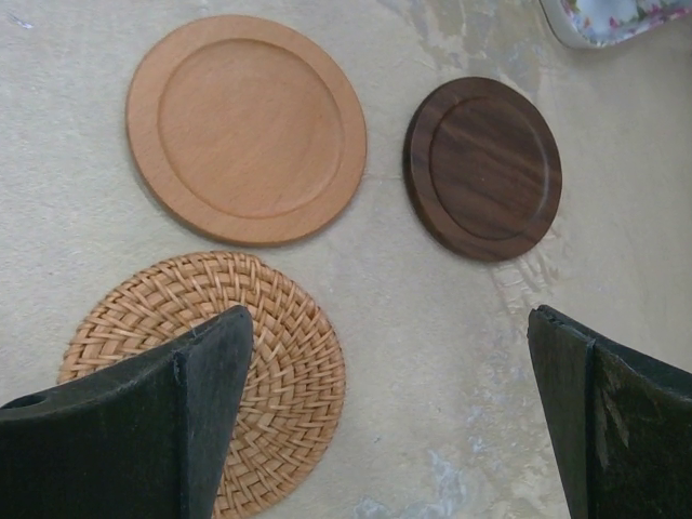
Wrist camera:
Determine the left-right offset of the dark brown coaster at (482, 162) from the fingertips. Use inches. 1.7 in right to line up with the dark brown coaster at (482, 162).
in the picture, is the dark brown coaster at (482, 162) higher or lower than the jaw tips In the picture, the dark brown coaster at (482, 162) appears higher than the jaw tips.
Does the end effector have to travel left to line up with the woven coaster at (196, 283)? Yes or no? yes
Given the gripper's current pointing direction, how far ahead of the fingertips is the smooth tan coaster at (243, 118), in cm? That'd be 7.5 cm.
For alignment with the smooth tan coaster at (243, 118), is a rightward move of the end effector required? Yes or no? no
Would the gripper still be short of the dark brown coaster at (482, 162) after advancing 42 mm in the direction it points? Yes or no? yes
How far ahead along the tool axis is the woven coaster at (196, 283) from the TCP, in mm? Roughly 20 mm.
